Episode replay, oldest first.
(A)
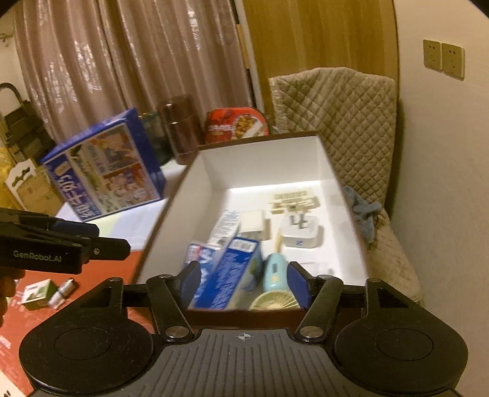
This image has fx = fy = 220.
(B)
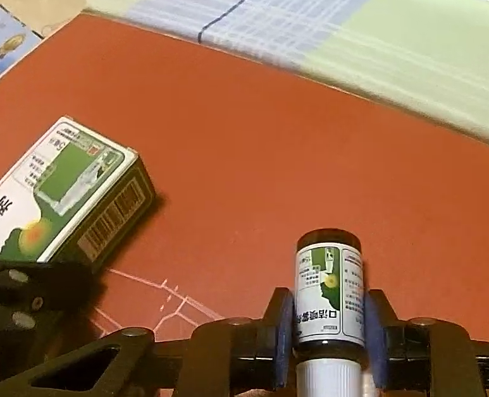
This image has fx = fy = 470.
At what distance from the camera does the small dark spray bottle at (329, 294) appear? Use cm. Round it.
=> 13
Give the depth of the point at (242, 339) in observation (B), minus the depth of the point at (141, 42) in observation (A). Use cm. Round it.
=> -99
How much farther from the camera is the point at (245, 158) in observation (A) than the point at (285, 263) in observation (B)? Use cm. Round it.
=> 27
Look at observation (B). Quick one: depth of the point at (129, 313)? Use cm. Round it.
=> 18
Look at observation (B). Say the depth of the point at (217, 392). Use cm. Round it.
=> 7
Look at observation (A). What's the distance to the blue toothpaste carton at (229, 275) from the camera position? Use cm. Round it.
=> 27
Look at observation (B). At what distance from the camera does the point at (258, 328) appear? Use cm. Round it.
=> 10
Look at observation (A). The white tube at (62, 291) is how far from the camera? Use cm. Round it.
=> 34
